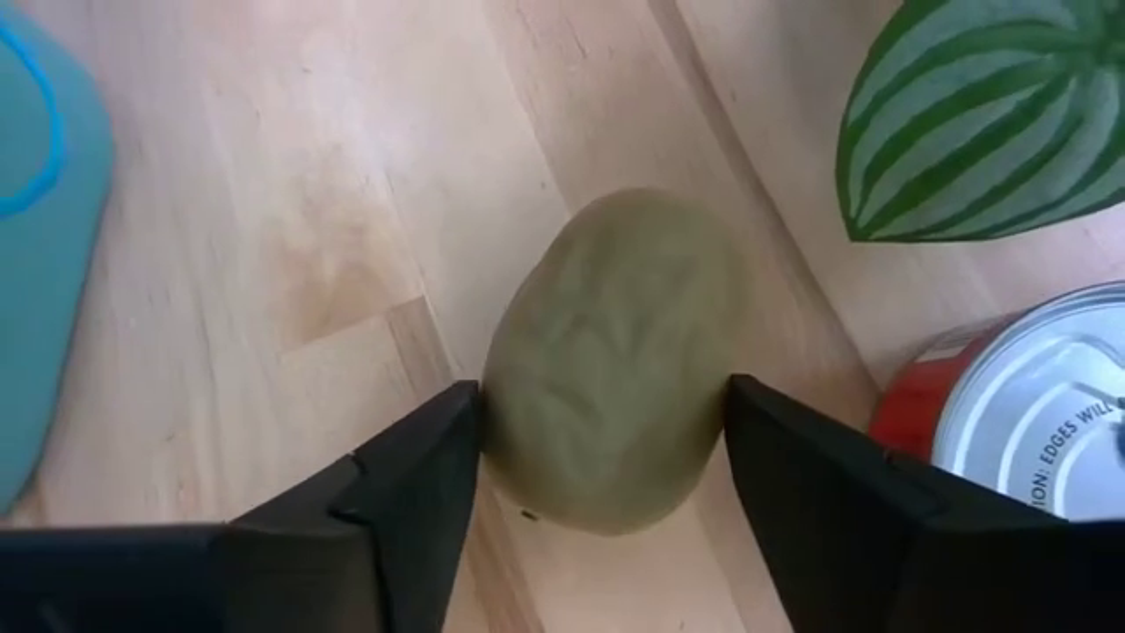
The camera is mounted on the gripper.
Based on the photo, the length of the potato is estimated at 65 millimeters.
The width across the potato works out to 44 millimeters.
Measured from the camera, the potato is 102 millimeters away.
